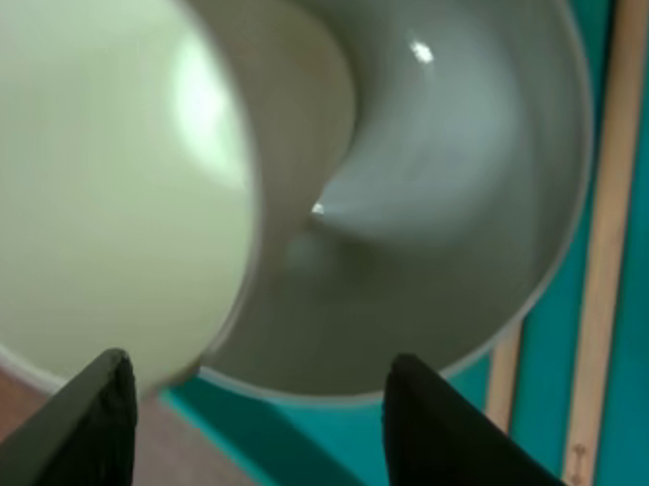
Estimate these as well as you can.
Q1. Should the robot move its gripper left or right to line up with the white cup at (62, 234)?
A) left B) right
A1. A)

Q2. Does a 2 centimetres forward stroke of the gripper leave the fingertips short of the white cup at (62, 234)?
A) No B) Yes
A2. B)

